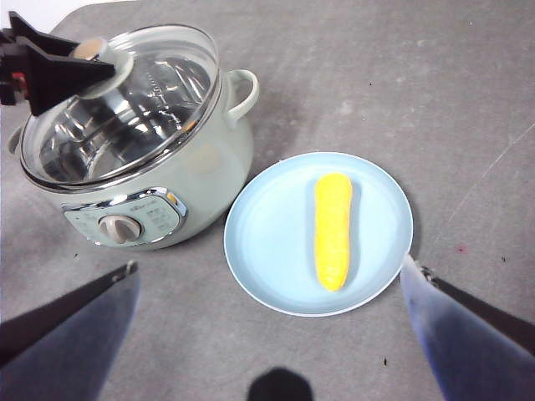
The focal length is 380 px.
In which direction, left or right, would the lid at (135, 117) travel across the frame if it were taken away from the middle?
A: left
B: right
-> A: left
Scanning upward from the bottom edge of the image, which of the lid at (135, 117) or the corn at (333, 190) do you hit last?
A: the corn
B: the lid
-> B: the lid
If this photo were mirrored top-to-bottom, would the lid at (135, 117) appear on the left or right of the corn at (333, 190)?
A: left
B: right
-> A: left
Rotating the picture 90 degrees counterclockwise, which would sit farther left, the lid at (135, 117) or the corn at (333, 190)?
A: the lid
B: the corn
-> A: the lid
